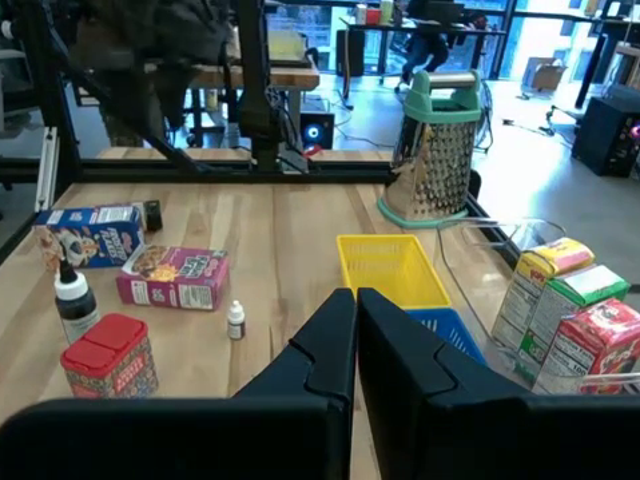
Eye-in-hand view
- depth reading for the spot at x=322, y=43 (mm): 3918
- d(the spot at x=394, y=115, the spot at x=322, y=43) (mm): 1033
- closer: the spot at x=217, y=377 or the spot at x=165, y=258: spot at x=217, y=377
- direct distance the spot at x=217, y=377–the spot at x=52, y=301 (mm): 246
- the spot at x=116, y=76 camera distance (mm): 425
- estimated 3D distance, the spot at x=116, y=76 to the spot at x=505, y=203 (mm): 2662
